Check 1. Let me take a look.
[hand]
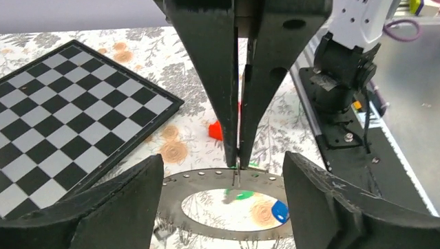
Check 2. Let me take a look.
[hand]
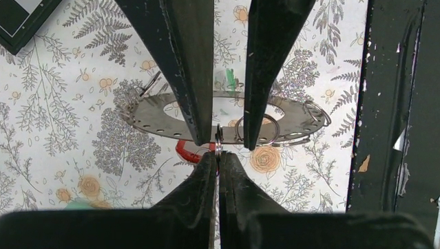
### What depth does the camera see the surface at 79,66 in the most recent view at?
Its depth is about 37.7 centimeters.

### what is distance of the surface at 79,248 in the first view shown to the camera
It's roughly 6.7 centimeters from the lens.

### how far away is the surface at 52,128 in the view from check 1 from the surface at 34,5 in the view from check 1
It's about 37.7 centimeters.

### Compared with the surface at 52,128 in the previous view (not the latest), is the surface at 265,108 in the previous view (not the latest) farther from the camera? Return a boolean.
False

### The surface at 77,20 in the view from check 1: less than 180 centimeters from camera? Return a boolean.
True

